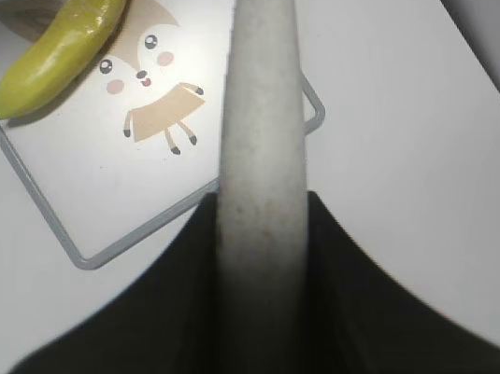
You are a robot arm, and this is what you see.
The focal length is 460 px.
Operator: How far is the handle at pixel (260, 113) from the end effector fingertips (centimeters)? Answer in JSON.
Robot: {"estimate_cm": 4.2}
